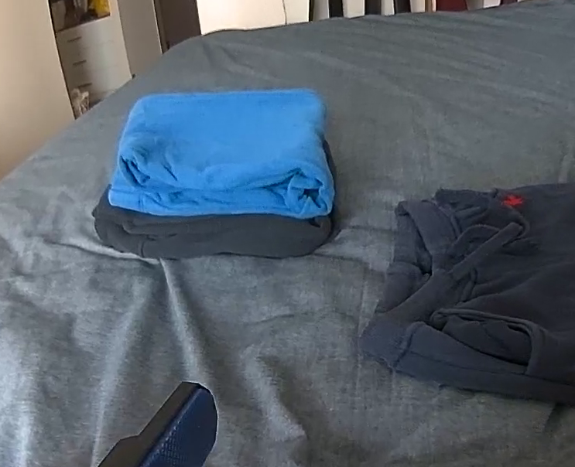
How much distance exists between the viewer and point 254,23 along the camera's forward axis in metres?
1.900

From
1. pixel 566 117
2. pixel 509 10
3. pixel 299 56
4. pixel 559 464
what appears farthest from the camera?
pixel 509 10

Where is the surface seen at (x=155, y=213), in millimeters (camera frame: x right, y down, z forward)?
(-130, -19, 452)

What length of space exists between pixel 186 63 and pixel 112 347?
3.351ft

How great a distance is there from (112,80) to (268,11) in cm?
179.1

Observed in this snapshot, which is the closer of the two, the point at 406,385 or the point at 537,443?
the point at 537,443

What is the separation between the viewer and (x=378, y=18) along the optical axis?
53.43 inches

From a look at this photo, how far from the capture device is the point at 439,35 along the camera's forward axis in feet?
3.582

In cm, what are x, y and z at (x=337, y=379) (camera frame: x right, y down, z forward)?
(3.0, 9.2, 29.3)

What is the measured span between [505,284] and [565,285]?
0.046m

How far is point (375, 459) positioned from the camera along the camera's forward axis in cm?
24.2

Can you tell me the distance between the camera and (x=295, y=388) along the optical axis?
0.956ft

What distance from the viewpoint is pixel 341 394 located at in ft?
0.923

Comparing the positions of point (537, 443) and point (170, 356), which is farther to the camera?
point (170, 356)

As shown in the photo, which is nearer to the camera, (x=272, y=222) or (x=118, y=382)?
(x=118, y=382)

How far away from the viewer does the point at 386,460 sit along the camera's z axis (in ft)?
0.786

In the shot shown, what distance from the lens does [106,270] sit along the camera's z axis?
466mm

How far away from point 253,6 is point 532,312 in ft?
6.246

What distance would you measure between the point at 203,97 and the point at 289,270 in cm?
21.9

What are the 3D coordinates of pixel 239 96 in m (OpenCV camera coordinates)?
(-0.056, -0.146, 0.499)

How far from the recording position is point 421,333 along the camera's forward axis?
0.279m

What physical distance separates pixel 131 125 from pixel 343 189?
234mm

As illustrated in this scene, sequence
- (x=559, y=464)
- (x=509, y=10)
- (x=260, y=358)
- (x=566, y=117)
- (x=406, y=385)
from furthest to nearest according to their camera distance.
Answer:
(x=509, y=10) → (x=566, y=117) → (x=260, y=358) → (x=406, y=385) → (x=559, y=464)
